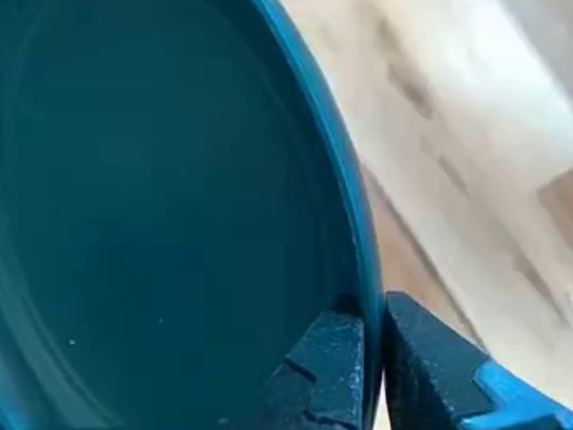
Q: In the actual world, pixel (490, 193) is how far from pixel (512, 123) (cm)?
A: 3.2
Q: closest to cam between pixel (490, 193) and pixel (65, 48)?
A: pixel (65, 48)
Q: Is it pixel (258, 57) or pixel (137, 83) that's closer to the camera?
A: pixel (258, 57)
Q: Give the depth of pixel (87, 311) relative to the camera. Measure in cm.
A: 17.2
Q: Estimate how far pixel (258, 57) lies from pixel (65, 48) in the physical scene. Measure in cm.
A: 6.7
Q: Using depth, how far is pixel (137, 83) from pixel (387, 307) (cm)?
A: 9.0
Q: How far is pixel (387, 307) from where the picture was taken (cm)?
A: 9.5
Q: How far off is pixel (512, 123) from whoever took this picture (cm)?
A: 23.3
